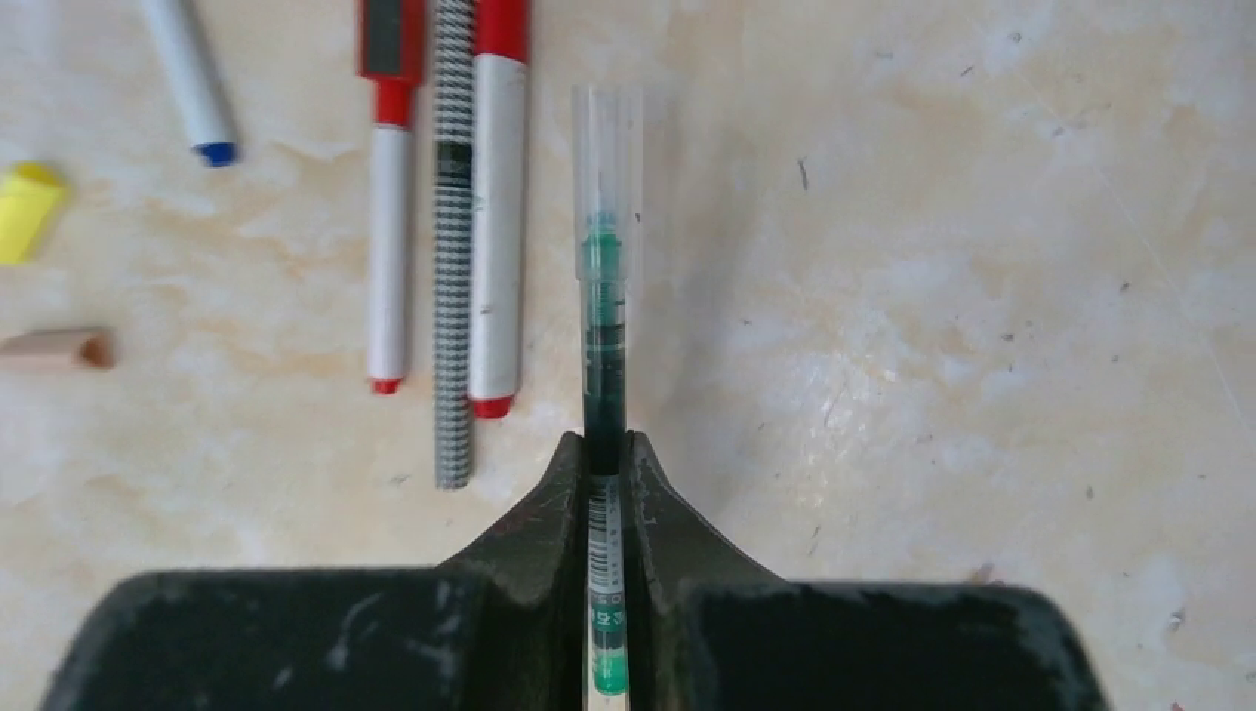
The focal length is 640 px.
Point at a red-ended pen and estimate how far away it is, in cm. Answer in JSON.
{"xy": [508, 252], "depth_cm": 16.8}
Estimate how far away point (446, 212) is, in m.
0.164
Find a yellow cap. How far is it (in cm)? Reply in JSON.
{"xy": [33, 191], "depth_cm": 17.8}
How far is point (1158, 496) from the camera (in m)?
0.166
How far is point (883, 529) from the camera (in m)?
0.176
